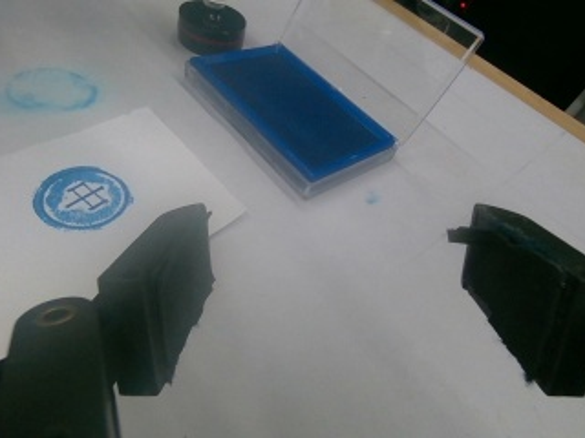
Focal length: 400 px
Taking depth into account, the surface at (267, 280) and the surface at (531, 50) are 1.726 m apart.
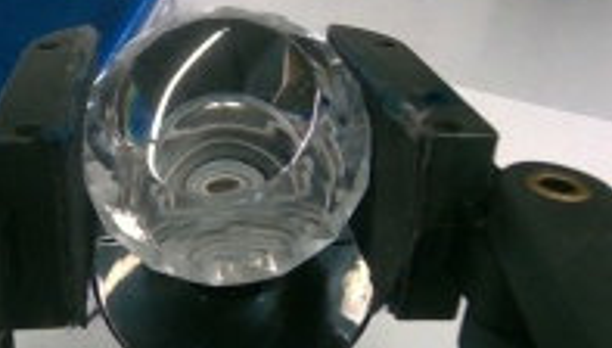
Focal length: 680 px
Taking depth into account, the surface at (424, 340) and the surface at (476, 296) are 0.127 m apart.
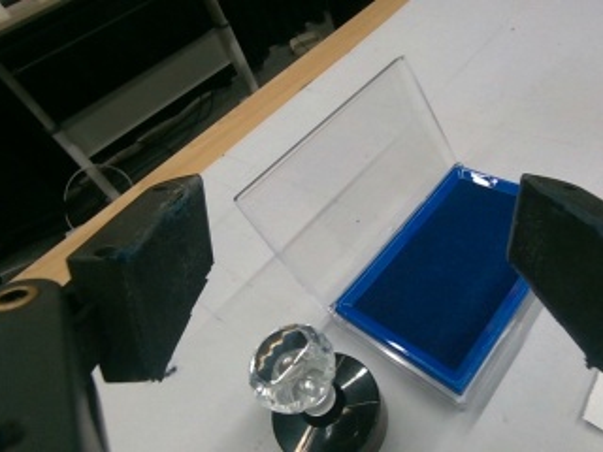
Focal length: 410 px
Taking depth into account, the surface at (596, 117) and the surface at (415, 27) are 0.255 m apart.
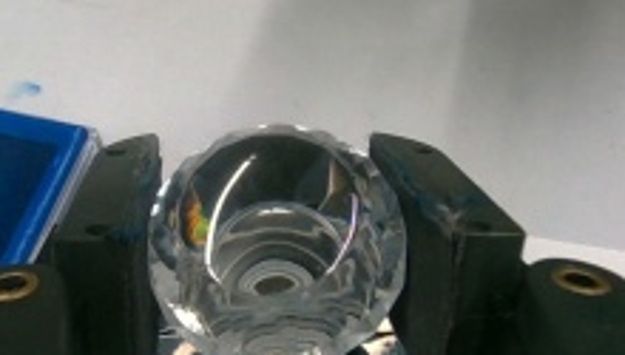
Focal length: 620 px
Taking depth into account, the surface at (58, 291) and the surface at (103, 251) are 0.008 m apart.
